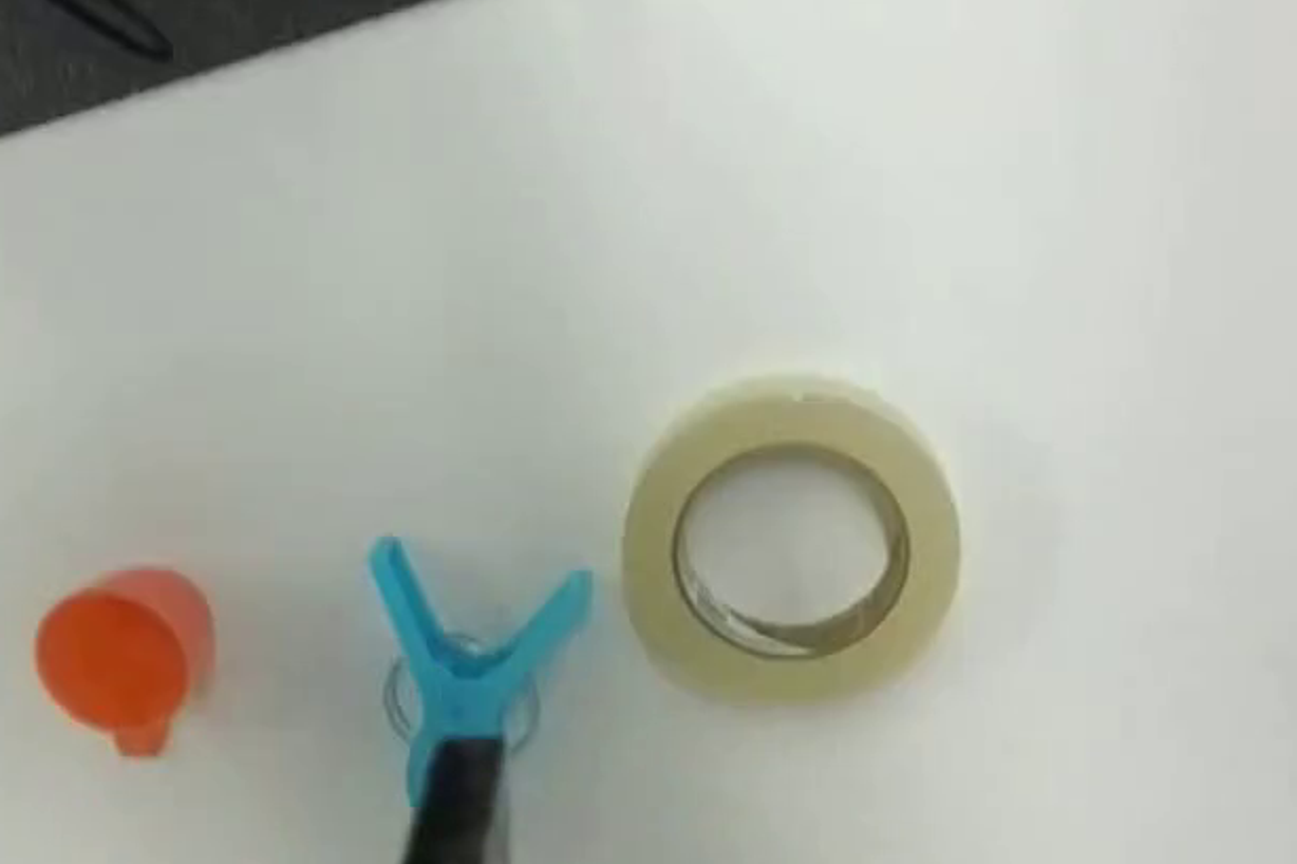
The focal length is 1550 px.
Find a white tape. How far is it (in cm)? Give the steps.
Position in the image: (655, 556)
Edge pixels: (622, 540), (962, 540)
Apparent size = 962 - 622 = 340 px
Actual size ≈ 11.7 cm
Depth = focal length * actual size / apparent size = 1550 * 11.7 / 340 = 53.3 cm
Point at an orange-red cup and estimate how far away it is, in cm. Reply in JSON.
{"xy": [121, 653], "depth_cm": 55.5}
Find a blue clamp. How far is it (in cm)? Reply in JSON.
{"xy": [467, 683], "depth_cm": 56.7}
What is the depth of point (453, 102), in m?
0.502
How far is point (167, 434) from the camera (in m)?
0.558
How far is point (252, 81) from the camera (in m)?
0.505
